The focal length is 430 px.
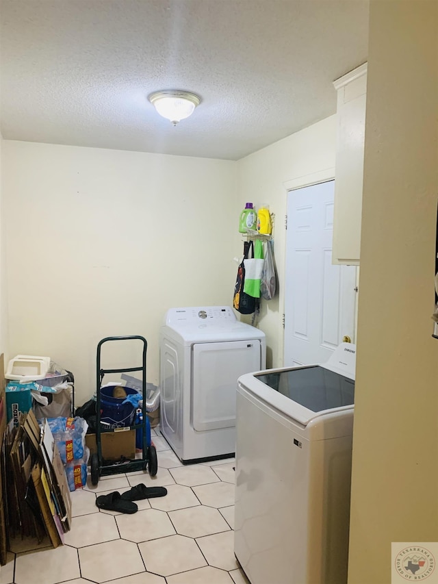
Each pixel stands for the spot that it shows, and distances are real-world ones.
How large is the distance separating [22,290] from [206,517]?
2179mm

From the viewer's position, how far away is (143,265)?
378 centimetres

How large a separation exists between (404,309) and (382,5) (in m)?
0.79

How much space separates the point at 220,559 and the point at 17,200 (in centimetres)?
286

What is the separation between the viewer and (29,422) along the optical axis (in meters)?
2.46

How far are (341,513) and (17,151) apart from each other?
3272 mm

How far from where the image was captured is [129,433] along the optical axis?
3135 millimetres

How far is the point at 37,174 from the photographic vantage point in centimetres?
342

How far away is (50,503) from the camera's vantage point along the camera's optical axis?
7.40ft

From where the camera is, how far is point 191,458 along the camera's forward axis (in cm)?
318

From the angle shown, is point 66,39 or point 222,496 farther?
point 222,496

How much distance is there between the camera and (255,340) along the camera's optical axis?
3.29m

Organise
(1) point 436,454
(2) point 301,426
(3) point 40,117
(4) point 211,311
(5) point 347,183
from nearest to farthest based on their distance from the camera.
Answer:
(1) point 436,454, (2) point 301,426, (5) point 347,183, (3) point 40,117, (4) point 211,311

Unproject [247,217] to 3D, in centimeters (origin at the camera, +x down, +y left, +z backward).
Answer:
(-61, -23, -352)

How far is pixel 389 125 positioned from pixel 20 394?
279 cm

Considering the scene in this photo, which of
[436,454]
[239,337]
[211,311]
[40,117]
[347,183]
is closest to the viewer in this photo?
[436,454]

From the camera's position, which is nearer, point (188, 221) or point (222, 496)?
point (222, 496)

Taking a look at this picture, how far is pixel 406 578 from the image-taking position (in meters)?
1.10

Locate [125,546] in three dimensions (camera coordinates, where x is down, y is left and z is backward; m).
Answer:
(1.34, 0.49, -2.29)

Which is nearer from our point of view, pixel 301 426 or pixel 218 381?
pixel 301 426

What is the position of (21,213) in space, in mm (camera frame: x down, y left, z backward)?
(-618, 1549, -3406)

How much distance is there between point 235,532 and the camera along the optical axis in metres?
2.14

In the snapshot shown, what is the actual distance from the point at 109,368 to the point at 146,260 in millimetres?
980
